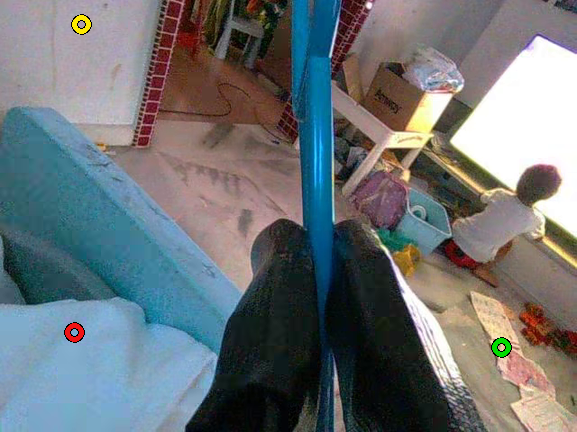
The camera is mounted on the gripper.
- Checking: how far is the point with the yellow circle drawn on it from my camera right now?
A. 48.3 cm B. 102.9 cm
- B
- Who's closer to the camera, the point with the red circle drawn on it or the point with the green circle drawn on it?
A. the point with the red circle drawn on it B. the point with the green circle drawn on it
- A
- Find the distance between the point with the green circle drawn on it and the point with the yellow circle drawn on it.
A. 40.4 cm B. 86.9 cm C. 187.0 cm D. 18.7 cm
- C
